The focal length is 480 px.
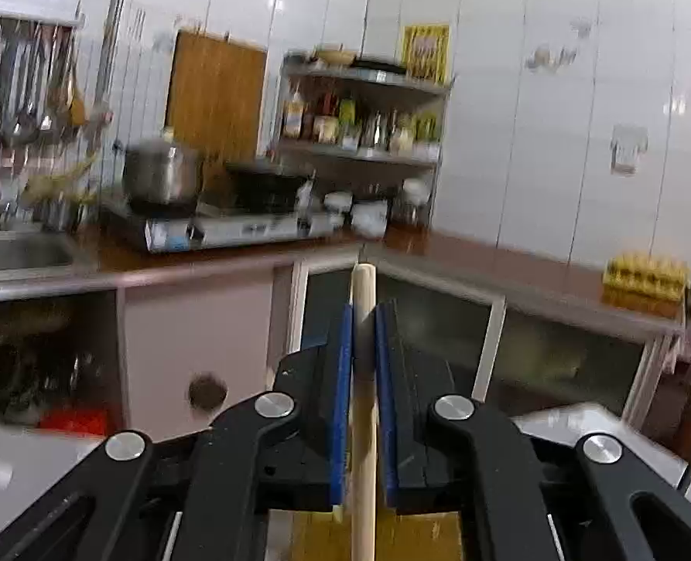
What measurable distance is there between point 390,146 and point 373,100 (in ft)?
0.852

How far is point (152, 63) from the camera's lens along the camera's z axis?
1462 millimetres

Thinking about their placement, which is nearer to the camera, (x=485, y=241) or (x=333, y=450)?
(x=333, y=450)

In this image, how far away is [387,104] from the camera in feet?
6.840

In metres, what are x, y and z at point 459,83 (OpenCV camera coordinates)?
(0.514, -0.878, 1.977)

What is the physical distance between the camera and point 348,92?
201.5 centimetres

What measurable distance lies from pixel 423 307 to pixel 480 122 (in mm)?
903

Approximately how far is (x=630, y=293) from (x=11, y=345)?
6.181 ft

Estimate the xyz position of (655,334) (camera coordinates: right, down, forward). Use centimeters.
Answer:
(84.4, 18.4, 111.8)

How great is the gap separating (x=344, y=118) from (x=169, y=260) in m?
1.151

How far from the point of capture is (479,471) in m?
0.069

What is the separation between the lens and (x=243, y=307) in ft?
4.683

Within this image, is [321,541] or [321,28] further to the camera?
[321,28]

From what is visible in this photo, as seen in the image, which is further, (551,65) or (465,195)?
(465,195)

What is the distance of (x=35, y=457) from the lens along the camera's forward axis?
0.410 metres

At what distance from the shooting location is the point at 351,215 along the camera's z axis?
203.2 cm

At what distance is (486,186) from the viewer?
1.986m

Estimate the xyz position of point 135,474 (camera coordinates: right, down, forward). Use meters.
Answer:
(-0.034, 0.033, 0.068)

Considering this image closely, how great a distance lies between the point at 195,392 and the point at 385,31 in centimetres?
189.2

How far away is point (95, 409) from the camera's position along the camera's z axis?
1262 millimetres

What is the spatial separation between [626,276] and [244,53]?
165.9 centimetres

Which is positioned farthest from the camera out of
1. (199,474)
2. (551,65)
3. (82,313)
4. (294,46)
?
(294,46)

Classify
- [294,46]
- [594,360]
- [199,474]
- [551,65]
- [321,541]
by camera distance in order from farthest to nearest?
[294,46] > [551,65] > [594,360] > [321,541] > [199,474]
